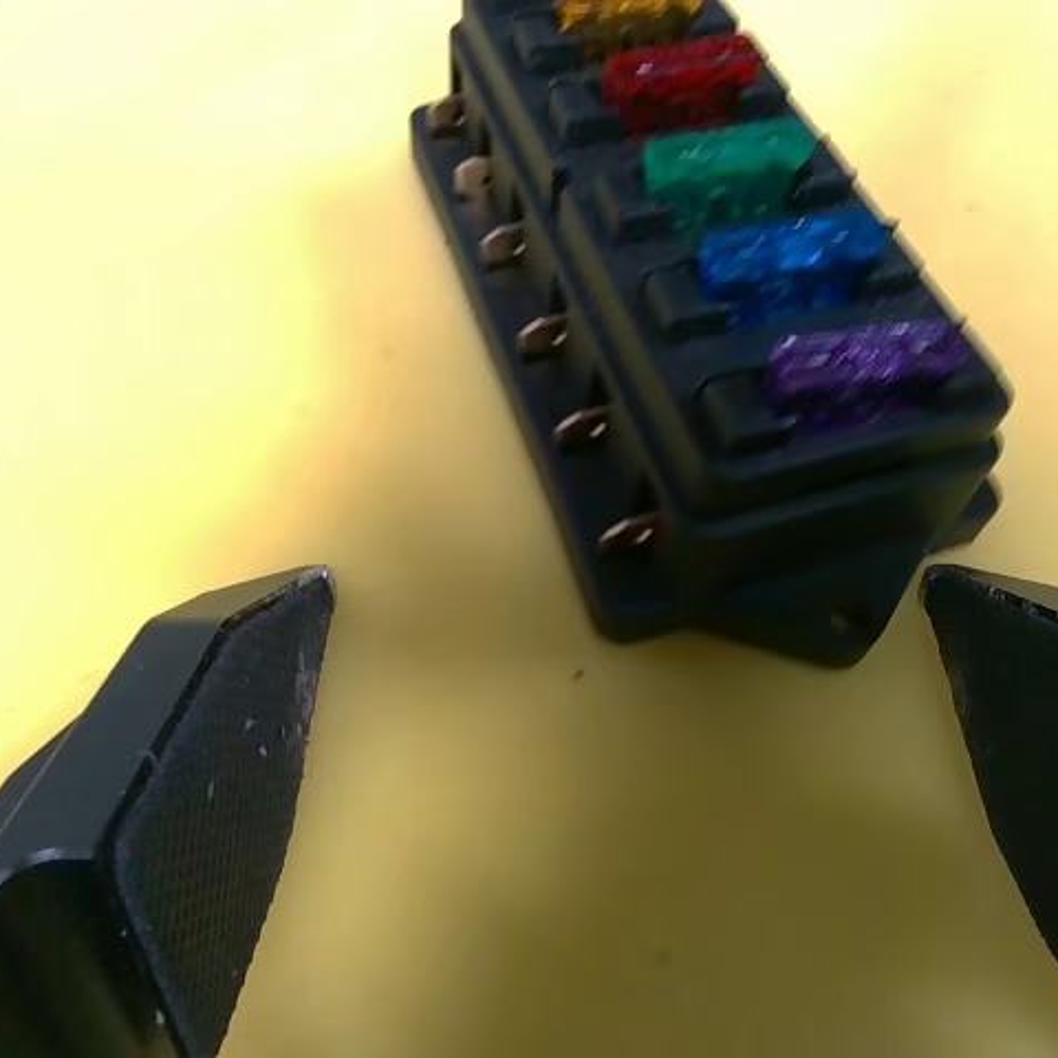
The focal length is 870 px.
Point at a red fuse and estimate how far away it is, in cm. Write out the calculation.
Pixel: (677, 87)
Edges: (607, 98), (759, 73)
Size in pixels = √((759 - 607)² + (98 - 73)²) = 154 px
Physical size ≈ 2.0 cm
Depth = focal length · physical size / size in pixels = 870 · 2.0 / 154 = 11.3 cm
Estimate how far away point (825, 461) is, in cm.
8.4
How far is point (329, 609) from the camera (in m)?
0.101
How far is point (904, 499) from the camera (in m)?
0.090
